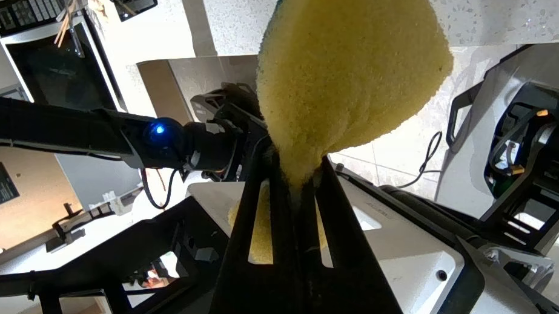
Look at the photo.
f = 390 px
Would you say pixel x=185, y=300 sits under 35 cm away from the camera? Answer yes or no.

Yes.

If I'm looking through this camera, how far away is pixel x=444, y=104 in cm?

That's 135.6 cm.

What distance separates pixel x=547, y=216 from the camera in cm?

The camera is 86.7 cm from pixel x=547, y=216.

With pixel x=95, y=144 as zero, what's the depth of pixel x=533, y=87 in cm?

Pixel x=533, y=87 sits 31.0 cm further back.

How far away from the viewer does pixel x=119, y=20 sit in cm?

It's roughly 99.5 cm from the lens.

